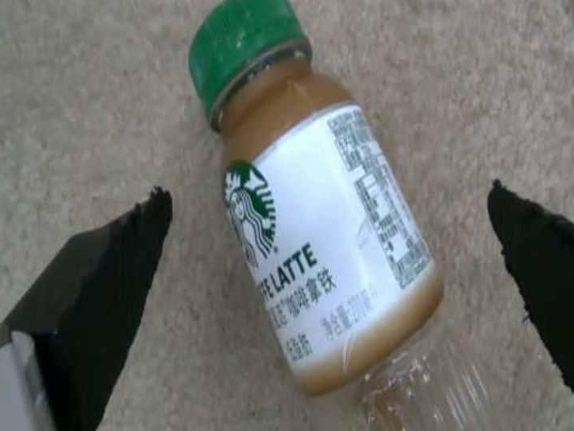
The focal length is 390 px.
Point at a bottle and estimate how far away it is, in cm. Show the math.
Position in the image: (346, 274)
Opposite edges: (251, 273), (408, 207)
Apparent size = sqrt((408 - 251)**2 + (273 - 207)**2) = 170 px
Actual size ~ 4.9 cm
Distance = focal length * actual size / apparent size = 390 * 4.9 / 170 = 11.2 cm
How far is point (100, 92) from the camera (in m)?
0.15
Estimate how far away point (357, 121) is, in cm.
11.6
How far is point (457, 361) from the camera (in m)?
0.16
